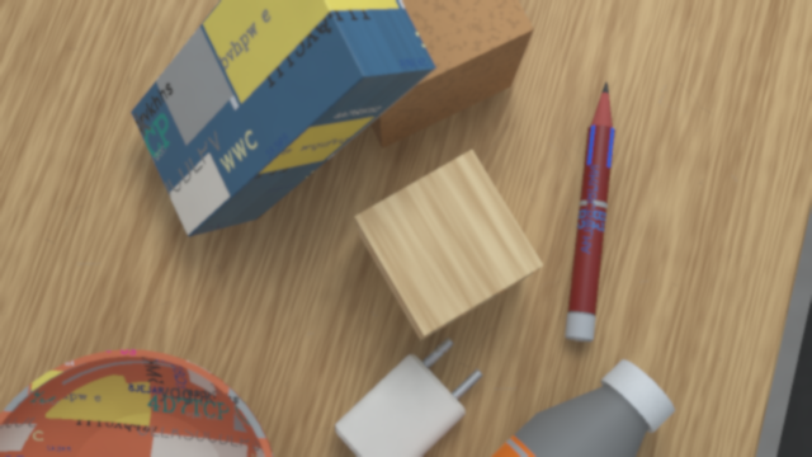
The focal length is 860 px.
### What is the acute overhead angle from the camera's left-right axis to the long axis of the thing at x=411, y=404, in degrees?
43 deg

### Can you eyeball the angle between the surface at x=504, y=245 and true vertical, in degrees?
90 deg

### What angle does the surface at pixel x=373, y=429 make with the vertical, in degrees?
90 deg

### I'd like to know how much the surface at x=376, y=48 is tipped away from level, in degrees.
43 deg

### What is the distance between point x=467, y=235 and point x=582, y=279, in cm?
7.1 cm

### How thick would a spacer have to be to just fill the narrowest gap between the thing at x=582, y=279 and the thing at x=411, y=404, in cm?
4.2 cm

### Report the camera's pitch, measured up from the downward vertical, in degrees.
9 deg

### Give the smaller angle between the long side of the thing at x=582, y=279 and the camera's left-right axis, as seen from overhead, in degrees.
82 deg

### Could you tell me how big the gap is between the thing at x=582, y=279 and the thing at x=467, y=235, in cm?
2.1 cm

